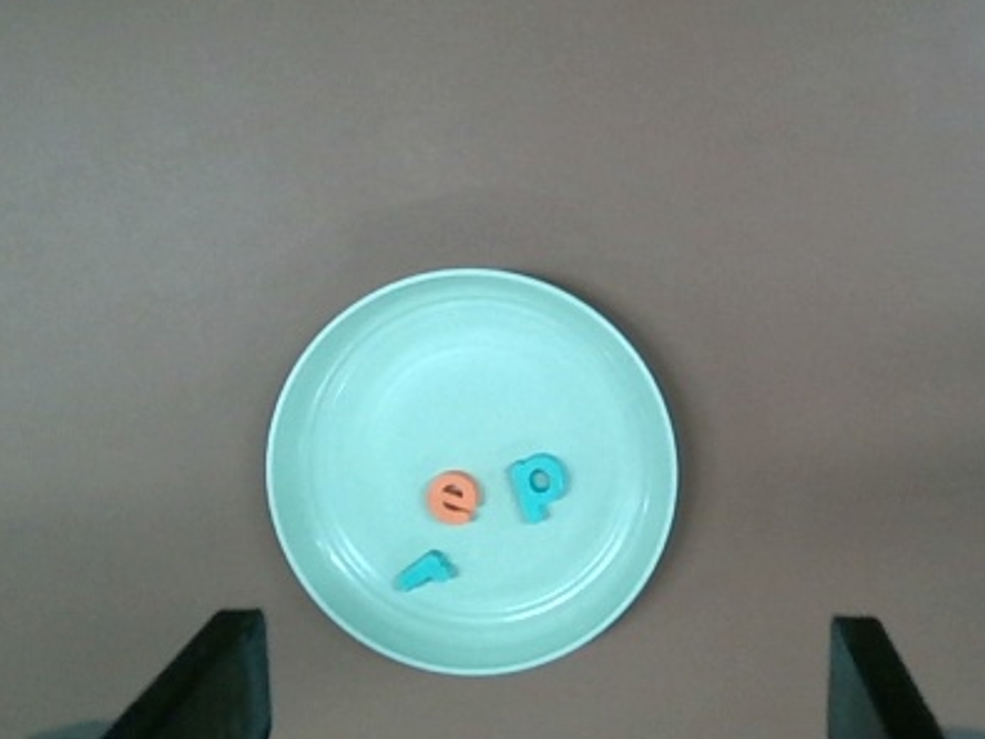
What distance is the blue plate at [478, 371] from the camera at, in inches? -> The distance between the lens and the blue plate at [478, 371] is 18.9 in.
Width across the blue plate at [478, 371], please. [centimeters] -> The estimated width of the blue plate at [478, 371] is 19.9 cm.
